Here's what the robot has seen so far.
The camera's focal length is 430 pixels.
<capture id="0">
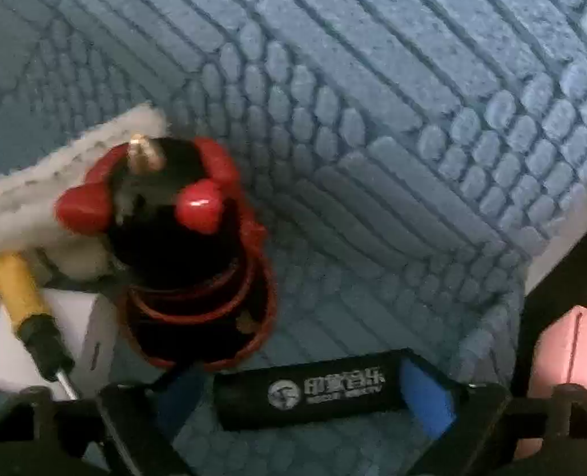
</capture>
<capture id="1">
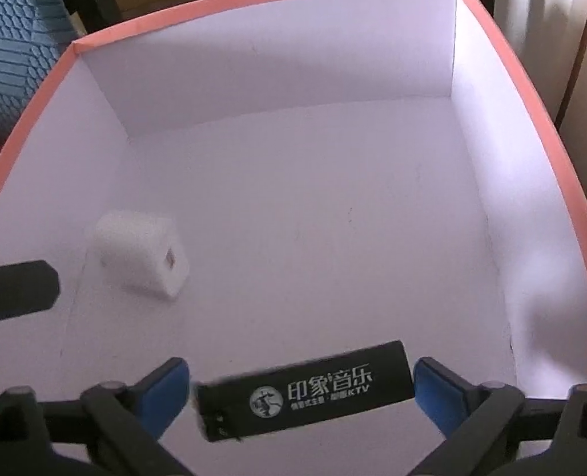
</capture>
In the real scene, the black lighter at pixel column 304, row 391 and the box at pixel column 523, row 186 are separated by 15 cm, point to point.
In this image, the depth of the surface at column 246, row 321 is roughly 24 cm.
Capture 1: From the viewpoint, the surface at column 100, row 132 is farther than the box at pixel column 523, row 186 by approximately 13 cm.
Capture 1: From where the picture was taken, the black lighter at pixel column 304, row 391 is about 12 cm away.
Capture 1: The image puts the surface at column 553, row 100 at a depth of 33 cm.
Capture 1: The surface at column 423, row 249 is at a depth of 24 cm.
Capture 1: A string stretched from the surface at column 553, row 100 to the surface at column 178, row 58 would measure 34 cm.
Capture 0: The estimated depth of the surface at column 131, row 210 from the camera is 9 cm.
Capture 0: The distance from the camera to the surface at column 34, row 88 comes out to 16 cm.
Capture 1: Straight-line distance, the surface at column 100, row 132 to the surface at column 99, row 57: 6 cm.
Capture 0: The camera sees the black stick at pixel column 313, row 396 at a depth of 13 cm.
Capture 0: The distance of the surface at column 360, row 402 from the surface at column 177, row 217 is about 8 cm.
